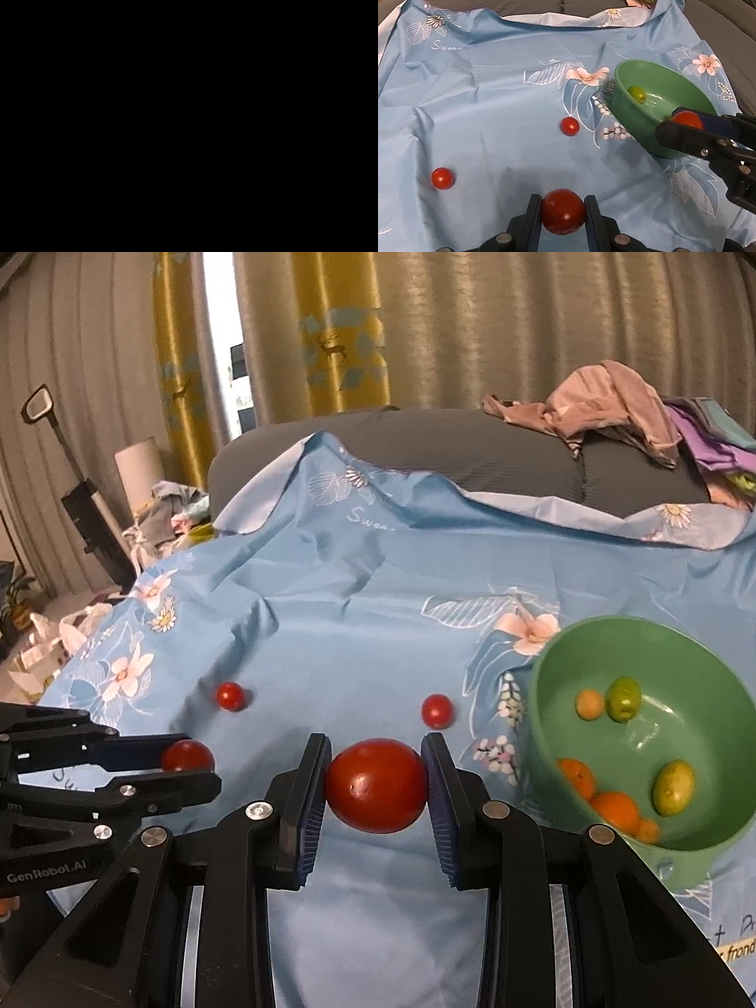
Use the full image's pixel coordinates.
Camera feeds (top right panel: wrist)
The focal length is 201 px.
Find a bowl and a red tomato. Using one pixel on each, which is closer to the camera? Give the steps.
Bowl: at (663, 80), depth ≈ 37.0 cm
Red tomato: at (563, 212), depth ≈ 10.4 cm
Comparison: 10.4 < 37.0
Closer: red tomato
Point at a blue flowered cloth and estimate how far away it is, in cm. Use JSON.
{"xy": [487, 94], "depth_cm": 30.6}
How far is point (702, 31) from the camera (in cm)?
58.6
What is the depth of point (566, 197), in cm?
11.0
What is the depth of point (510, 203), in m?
0.220
